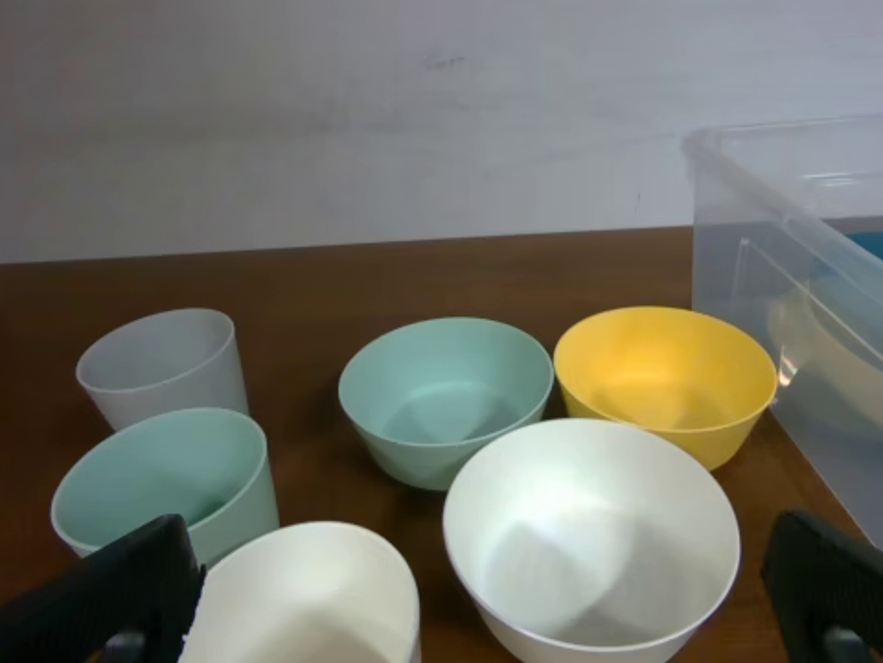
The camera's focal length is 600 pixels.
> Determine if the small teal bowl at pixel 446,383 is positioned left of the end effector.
Yes.
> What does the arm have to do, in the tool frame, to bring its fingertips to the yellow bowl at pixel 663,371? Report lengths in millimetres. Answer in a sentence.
In the gripper's frame, the offset from the fingertips to the yellow bowl at pixel 663,371 is 114 mm right, 122 mm down and 269 mm forward.
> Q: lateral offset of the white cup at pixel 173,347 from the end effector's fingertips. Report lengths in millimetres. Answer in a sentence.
The left-right offset of the white cup at pixel 173,347 with respect to the end effector is 180 mm left.
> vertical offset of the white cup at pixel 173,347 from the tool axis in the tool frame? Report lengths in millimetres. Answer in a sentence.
For the arm to point straight at the white cup at pixel 173,347, its up/down shift in the tool frame is 85 mm down.
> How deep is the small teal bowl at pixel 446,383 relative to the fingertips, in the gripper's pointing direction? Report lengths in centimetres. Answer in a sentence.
Along where the gripper points, the separation between its tips and the small teal bowl at pixel 446,383 is 26.7 cm.
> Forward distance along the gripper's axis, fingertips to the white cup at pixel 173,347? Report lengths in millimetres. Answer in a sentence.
In the pointing direction, the distance still to close between the jaws and the white cup at pixel 173,347 is 230 mm.
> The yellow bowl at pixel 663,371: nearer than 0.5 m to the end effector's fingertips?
Yes.
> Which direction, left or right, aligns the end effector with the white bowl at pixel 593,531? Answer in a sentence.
To line up with the white bowl at pixel 593,531, the gripper must shift right.
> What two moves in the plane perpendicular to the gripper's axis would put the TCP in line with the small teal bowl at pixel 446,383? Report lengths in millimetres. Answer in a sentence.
The sideways and vertical offset from the gripper's axis to the small teal bowl at pixel 446,383 is 28 mm left and 131 mm down.
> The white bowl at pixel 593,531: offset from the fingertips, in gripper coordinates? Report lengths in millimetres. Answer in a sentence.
In gripper coordinates, the offset from the fingertips to the white bowl at pixel 593,531 is 50 mm right, 136 mm down and 142 mm forward.
